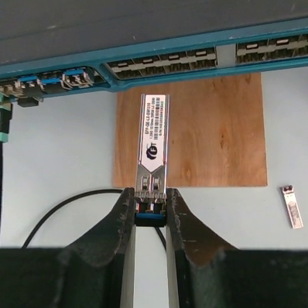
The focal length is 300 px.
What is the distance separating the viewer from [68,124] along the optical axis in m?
0.497

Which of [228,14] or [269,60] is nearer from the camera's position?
[228,14]

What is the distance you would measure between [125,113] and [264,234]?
26.8 cm

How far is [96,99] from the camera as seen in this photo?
49.6 cm

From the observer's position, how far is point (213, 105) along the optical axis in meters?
0.446

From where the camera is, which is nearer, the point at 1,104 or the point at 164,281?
the point at 1,104

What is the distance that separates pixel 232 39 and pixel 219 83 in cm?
32.2

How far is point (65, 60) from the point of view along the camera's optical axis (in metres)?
0.160

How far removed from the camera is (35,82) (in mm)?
174

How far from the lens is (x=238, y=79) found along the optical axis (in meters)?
0.447

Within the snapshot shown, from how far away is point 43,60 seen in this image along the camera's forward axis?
16.4 cm

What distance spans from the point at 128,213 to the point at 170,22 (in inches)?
3.75

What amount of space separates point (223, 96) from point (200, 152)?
9.0cm

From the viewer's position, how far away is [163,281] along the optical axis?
42.3cm

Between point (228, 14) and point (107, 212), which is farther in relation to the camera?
point (107, 212)

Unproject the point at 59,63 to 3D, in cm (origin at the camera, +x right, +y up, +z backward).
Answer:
(-5.0, 4.8, -16.1)

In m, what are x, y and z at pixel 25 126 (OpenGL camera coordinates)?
(-0.219, 0.047, -0.513)

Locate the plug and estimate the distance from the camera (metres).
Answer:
(153,144), 0.146 metres
